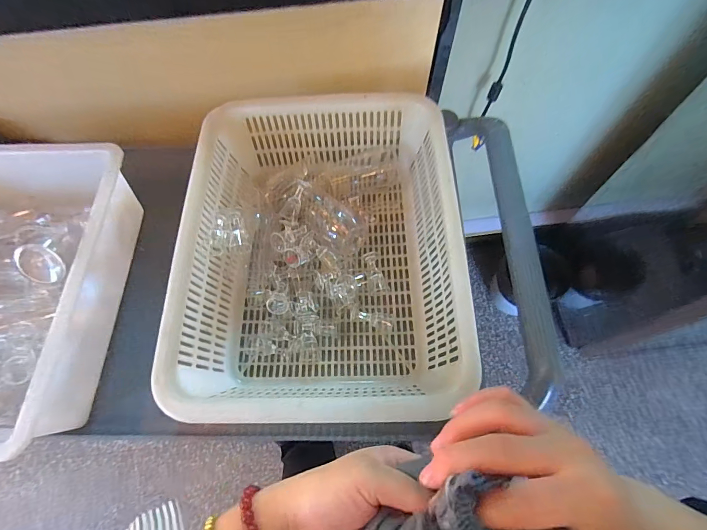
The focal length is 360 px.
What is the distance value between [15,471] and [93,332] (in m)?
1.275

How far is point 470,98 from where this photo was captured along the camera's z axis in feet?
2.711

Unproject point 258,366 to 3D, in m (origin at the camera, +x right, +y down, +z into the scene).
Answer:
(-0.131, 0.141, 0.497)

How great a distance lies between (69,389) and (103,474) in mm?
1079

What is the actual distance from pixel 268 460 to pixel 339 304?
3.120 ft

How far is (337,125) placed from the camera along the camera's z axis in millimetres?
575

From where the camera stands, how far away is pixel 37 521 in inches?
47.24

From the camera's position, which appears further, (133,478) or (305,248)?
(133,478)

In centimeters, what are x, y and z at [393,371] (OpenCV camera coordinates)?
(5.5, 14.5, 48.6)

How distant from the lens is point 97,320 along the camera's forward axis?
48.9 centimetres

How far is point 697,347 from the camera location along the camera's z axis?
1262 mm

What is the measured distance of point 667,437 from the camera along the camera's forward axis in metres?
1.160

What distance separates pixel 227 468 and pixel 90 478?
1.558 ft

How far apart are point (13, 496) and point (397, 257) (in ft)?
5.302

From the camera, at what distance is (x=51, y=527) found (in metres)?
1.186

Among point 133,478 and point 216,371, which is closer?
point 216,371

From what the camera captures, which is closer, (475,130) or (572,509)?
(572,509)

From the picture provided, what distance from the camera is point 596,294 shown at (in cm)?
121.2

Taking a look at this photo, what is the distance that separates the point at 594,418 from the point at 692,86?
3.261 feet

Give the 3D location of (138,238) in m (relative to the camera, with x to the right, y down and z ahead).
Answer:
(-0.360, -0.045, 0.600)

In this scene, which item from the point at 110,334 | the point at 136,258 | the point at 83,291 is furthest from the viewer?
the point at 136,258

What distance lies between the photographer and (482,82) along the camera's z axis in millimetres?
782

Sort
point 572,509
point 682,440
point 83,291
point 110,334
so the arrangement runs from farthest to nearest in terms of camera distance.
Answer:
point 682,440, point 110,334, point 83,291, point 572,509
